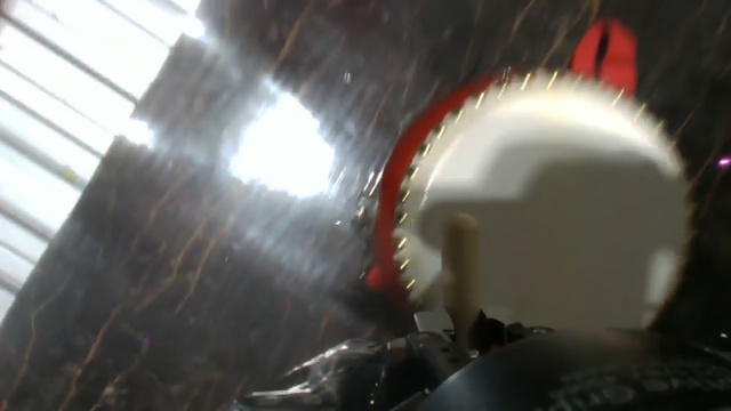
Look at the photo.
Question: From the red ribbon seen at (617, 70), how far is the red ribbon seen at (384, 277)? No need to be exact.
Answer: approximately 23 centimetres

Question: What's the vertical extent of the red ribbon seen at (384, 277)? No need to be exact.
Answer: approximately 9 centimetres

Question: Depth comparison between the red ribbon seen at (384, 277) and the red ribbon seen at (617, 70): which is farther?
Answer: the red ribbon seen at (617, 70)

